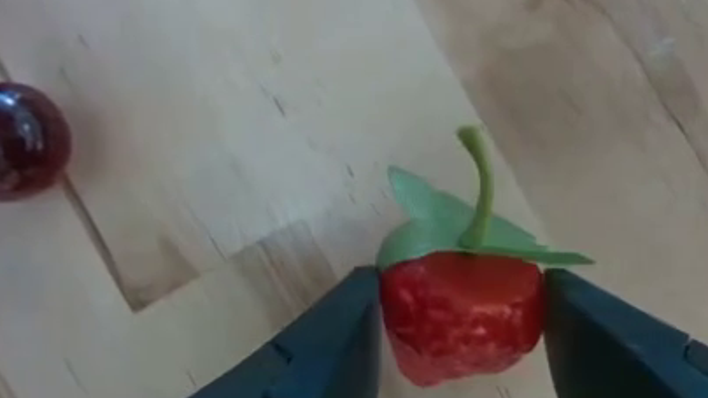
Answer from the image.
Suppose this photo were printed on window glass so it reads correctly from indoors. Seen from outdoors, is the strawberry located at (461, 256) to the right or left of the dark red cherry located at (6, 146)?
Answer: left
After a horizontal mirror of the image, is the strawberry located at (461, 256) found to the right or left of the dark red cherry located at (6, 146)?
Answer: left
